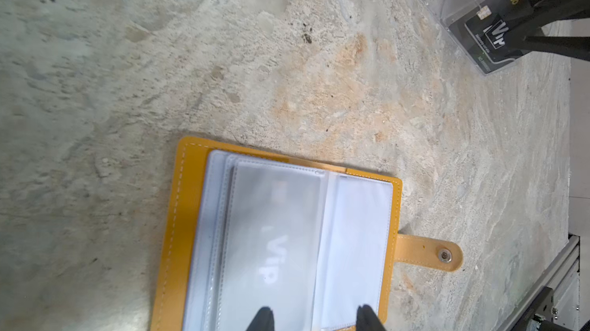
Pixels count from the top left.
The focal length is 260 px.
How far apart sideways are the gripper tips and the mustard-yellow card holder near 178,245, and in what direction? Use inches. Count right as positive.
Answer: -2.5
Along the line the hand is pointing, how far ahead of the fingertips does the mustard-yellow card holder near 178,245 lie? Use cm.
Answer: 2.9
